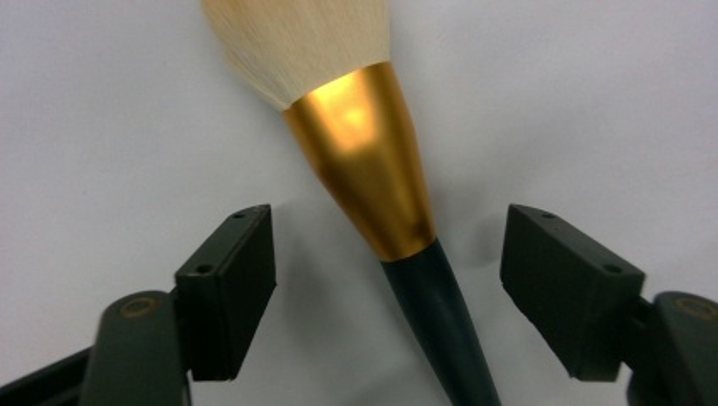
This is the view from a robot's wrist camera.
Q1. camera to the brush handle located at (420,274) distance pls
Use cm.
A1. That's 8.8 cm.

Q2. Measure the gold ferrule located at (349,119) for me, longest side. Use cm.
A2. Approximately 4.3 cm.

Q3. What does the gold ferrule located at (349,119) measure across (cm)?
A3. It measures about 2.3 cm.

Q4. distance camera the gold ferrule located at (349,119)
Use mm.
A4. The camera is 77 mm from the gold ferrule located at (349,119).

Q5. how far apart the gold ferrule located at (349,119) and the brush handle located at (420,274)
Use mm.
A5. It's about 40 mm.

